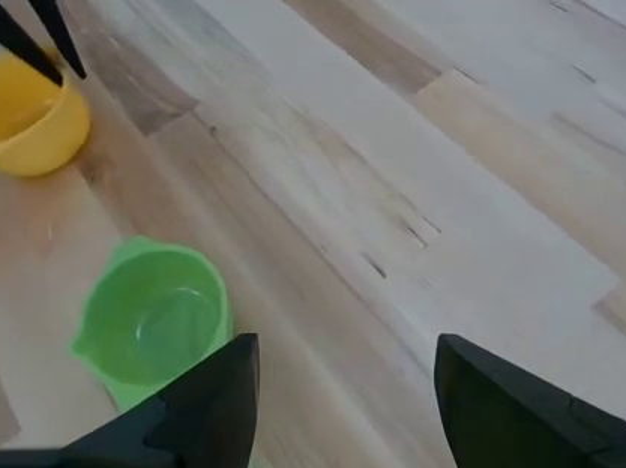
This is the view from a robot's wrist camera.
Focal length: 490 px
1. Using the usual image convention with the origin at the top-left corner, which has a smaller row index: the green cup @ 158,321 or the yellow cup @ 24,143?
the yellow cup
2. If this photo were printed on clear film and viewed from the front, would the green cup @ 158,321 be on the right or left of the yellow cup @ 24,143?
right
3. If the green cup @ 158,321 were moved to the other side of the yellow cup @ 24,143, which way would it travel in the picture, right or left?
left
